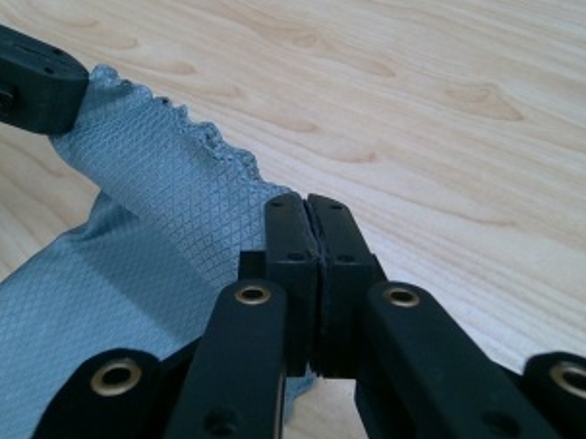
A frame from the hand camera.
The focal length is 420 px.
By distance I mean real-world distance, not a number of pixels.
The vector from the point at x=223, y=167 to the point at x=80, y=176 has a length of 13.0 cm.
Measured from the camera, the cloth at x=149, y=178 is 10.9 cm away.
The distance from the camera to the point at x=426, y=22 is 25.7 cm.
